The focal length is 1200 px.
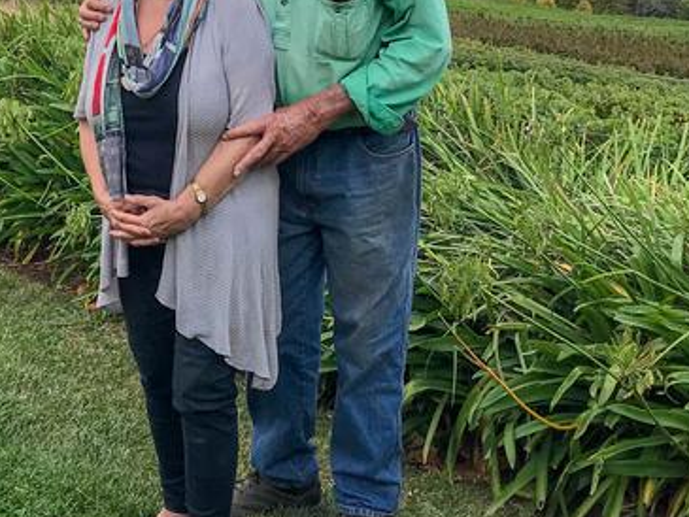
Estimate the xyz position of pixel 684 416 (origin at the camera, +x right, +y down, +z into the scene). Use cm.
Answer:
(95, 44, 339)

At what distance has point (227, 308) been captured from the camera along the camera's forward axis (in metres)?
2.77

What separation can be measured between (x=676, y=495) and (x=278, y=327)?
1.35 m

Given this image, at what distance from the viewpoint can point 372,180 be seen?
3.05m

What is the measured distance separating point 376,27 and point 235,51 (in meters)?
0.40

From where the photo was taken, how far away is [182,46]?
8.82 ft

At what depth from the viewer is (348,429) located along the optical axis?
3338mm

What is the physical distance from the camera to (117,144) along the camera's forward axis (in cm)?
276

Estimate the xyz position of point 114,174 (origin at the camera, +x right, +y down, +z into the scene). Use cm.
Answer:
(-53, -19, 278)

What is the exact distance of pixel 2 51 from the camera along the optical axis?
658 cm

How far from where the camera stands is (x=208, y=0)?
2741 mm

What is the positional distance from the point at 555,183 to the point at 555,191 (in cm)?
6

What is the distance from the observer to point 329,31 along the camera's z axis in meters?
2.87

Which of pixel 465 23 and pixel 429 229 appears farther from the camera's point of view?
pixel 465 23

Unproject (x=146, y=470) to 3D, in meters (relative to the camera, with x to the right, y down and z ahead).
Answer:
(-0.62, 0.66, 3.84)

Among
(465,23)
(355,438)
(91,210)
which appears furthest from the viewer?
(465,23)

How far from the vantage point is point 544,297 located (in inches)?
155

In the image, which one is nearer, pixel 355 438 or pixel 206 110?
pixel 206 110

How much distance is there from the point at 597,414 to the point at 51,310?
8.75ft

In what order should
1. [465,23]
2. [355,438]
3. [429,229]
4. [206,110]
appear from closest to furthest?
1. [206,110]
2. [355,438]
3. [429,229]
4. [465,23]

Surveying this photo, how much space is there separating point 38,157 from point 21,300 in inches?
33.5

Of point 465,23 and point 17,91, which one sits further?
point 465,23

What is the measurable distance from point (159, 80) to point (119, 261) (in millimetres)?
447
